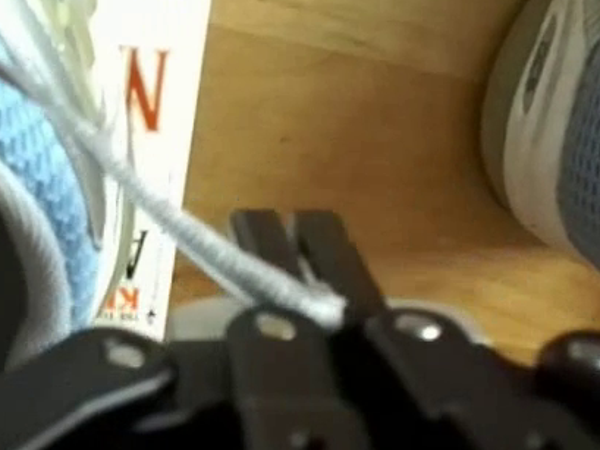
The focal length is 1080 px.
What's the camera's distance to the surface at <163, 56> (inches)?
10.3

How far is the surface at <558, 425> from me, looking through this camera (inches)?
4.3

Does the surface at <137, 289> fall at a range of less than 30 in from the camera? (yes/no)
Yes

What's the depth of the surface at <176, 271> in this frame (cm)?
33.9

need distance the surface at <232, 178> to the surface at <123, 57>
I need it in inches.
3.2

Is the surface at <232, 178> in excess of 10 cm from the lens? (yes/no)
Yes

